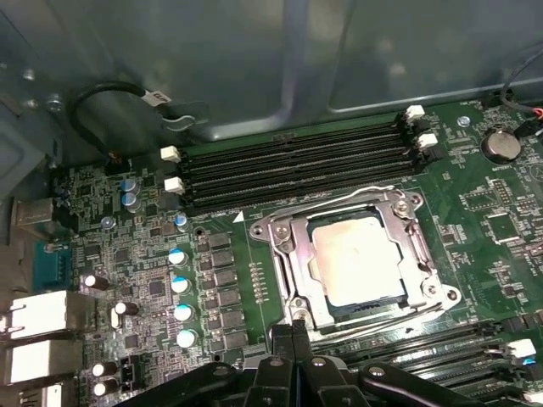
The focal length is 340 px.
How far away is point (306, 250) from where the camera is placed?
0.179m

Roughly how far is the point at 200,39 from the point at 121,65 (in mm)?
38

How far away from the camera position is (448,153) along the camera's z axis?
0.690 feet

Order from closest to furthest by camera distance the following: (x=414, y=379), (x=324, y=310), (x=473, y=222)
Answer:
(x=414, y=379) → (x=324, y=310) → (x=473, y=222)

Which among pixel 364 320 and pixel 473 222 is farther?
pixel 473 222

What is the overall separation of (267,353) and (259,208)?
7.7 cm

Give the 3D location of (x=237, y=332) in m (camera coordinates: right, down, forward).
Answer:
(-0.016, 0.061, 0.163)

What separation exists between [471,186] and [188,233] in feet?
0.557

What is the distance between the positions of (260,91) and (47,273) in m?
0.145

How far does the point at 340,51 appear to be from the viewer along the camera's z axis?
6.52 inches

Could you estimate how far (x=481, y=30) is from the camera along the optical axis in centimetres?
17.2

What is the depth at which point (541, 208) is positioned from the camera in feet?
0.649

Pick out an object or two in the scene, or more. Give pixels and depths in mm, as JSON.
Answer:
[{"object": "cpu cover", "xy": [288, 255], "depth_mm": 179}]

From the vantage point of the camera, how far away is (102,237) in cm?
18.6

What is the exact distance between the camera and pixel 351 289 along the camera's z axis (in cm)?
17.0

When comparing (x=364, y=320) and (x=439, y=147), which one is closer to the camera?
(x=364, y=320)

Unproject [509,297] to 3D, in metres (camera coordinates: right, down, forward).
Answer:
(0.128, 0.048, 0.178)

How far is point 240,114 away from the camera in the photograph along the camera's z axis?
0.200 metres
